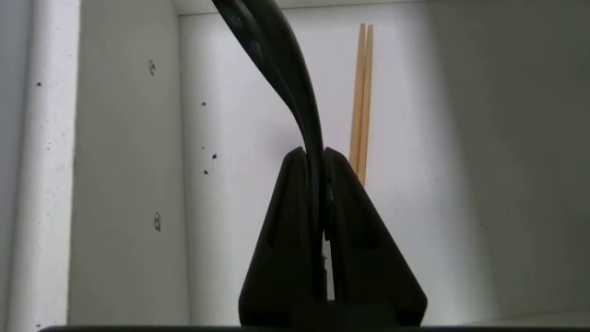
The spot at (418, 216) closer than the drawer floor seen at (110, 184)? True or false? False.
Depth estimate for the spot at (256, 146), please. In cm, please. 23.7
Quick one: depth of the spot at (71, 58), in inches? 4.8
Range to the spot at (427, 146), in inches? 9.2
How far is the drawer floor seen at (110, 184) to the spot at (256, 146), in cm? 11.7
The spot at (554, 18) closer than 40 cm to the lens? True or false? True.
